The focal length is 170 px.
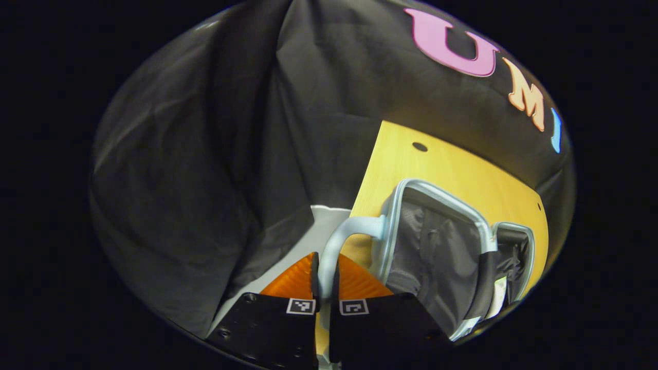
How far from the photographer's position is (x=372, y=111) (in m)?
0.53

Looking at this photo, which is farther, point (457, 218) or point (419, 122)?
point (419, 122)

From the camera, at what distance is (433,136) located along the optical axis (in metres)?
0.53

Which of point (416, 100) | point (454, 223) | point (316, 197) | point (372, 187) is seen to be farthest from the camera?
point (316, 197)

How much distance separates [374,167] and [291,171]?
0.35 metres

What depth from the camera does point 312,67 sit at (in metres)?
0.41

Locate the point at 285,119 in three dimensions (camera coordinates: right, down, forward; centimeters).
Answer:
(-15.0, -26.2, 50.7)

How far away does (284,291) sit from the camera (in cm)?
7.6

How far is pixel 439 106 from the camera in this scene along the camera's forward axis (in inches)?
16.16

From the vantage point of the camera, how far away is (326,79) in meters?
0.45

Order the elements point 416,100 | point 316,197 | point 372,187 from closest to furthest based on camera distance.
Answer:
point 372,187, point 416,100, point 316,197

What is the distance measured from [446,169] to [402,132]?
0.747ft

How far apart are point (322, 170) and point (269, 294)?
2.307 feet

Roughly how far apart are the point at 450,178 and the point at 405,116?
0.984 ft

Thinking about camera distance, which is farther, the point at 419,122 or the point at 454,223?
the point at 419,122

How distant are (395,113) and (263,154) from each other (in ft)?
1.61

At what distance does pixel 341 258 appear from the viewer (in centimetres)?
12.4

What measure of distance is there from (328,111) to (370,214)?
1.519 ft

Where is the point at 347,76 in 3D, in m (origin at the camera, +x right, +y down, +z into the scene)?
(0.063, -0.424, 0.433)

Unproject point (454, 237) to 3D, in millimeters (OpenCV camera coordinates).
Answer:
(213, 96, 207)

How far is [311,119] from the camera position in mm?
572

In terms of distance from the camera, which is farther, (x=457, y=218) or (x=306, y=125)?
(x=306, y=125)

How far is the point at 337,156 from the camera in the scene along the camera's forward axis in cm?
71.1
